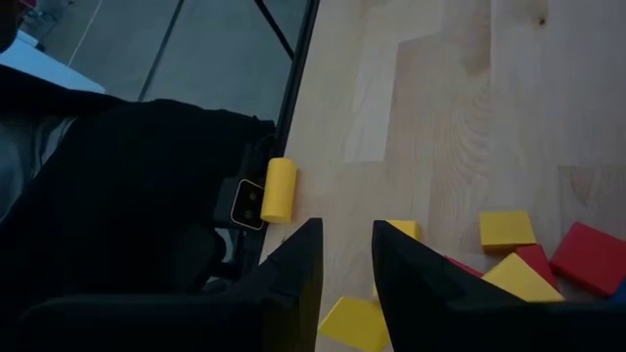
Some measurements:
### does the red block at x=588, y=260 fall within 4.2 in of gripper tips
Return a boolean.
False

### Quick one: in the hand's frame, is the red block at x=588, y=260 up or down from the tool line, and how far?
Down: 1.9 in

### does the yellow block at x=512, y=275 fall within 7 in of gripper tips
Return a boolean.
True

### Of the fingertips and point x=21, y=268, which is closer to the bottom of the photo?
Point x=21, y=268

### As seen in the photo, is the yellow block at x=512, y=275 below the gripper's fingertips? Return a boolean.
True

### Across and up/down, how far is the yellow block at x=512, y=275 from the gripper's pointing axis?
Right: 3.6 in; down: 1.9 in

